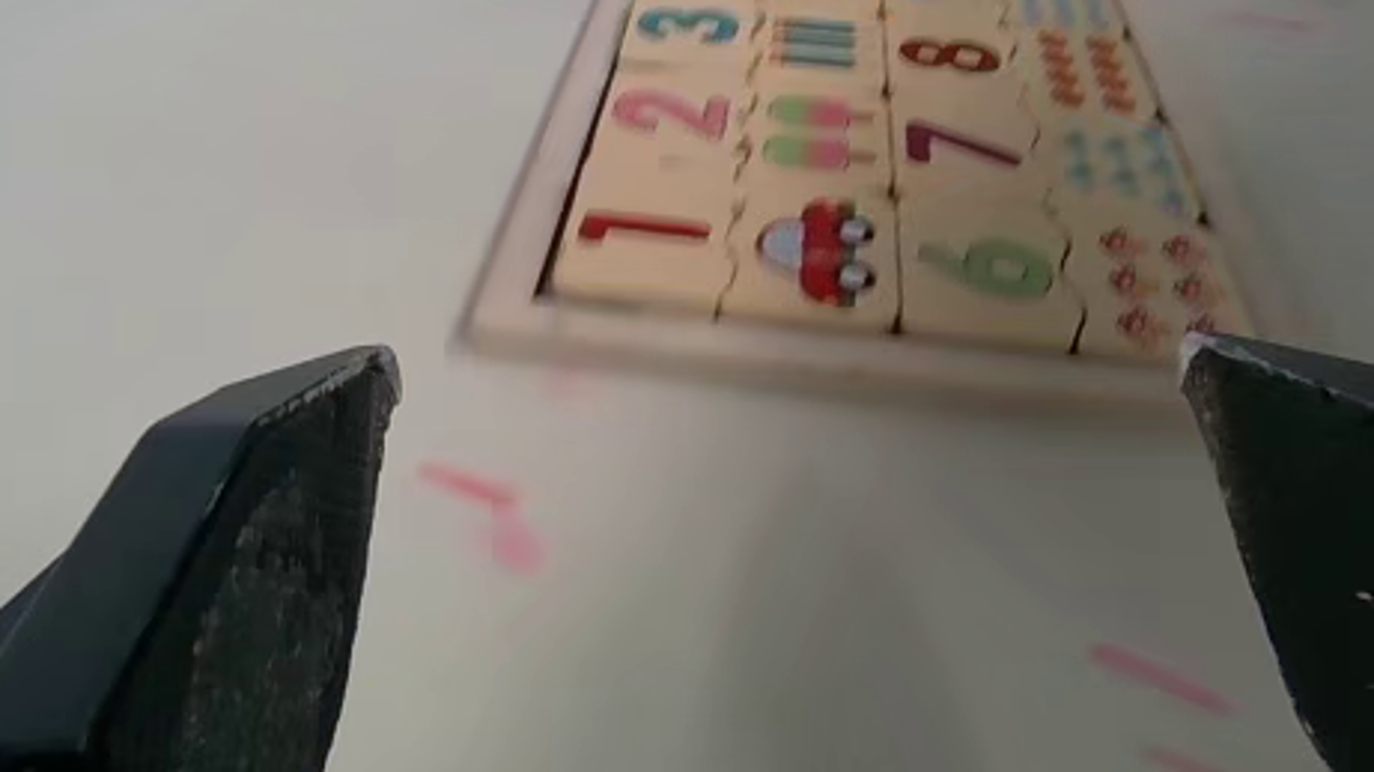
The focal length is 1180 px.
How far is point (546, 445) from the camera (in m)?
0.162
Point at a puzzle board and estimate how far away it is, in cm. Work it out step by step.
Pixel: (856, 147)
Edges: (552, 111), (1193, 175)
Size in the image = sqrt((1193 - 552)^2 + (175 - 111)^2) = 644 px
Actual size ≈ 12.3 cm
Depth = focal length * actual size / size in the image = 1180 * 12.3 / 644 = 22.5 cm
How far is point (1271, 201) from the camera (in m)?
0.222
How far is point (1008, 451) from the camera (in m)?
0.166
